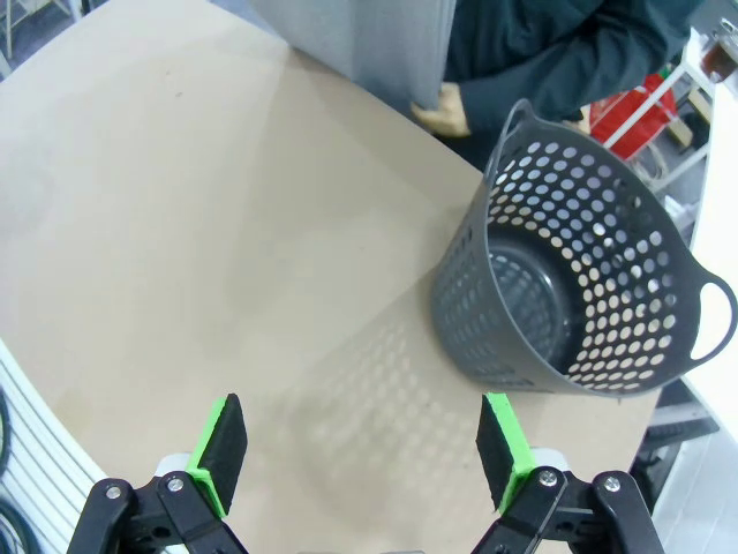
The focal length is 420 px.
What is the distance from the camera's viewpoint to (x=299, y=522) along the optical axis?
38.2 centimetres

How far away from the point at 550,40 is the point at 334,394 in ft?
1.663

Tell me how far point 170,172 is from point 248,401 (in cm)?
29.6

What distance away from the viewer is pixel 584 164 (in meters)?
0.362

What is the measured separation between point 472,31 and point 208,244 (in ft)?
1.387

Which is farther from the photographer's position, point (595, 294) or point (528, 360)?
point (595, 294)

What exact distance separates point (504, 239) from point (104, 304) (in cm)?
48.3

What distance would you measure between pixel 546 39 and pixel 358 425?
52.1cm

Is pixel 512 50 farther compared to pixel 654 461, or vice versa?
pixel 654 461

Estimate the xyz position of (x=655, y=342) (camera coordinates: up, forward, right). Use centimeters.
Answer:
(-5.7, 37.0, 30.5)

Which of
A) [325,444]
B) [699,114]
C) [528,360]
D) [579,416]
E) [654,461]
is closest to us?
[528,360]

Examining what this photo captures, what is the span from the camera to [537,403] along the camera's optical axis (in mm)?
467

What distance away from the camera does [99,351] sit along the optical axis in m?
0.392

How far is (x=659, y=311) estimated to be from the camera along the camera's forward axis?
37.6 centimetres

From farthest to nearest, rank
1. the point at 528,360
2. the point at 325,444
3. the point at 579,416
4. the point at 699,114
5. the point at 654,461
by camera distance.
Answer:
1. the point at 699,114
2. the point at 654,461
3. the point at 579,416
4. the point at 325,444
5. the point at 528,360

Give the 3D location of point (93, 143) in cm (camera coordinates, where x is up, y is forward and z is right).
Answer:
(19.9, 46.4, -37.7)

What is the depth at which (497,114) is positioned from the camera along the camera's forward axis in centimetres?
50.1

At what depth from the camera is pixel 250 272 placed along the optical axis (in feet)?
1.485

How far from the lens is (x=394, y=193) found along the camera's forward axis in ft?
1.696

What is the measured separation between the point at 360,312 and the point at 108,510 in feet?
1.293

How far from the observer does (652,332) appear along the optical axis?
37.9cm

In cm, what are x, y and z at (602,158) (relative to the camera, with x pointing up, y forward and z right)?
(12.6, 34.7, 22.6)

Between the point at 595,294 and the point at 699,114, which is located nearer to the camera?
the point at 595,294
